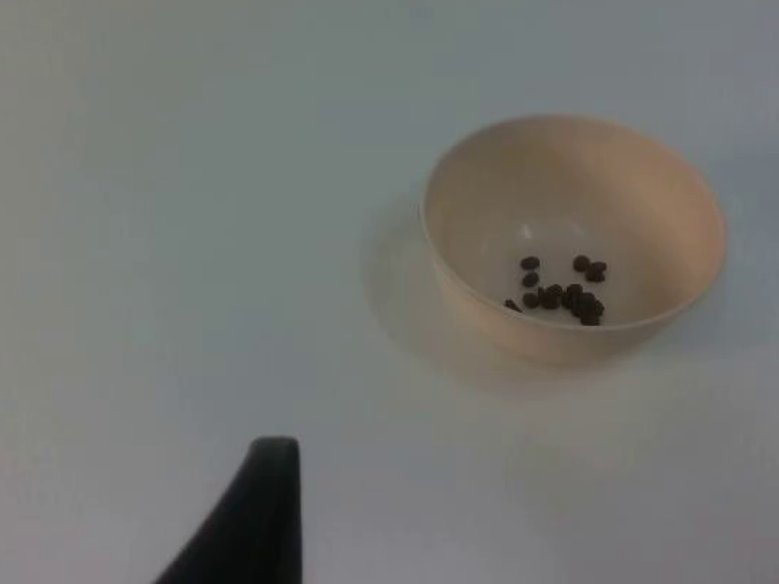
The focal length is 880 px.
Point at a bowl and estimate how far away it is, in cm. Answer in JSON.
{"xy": [642, 201], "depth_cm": 48.3}
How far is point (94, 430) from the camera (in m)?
0.443
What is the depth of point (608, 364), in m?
0.461
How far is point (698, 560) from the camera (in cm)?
39.3
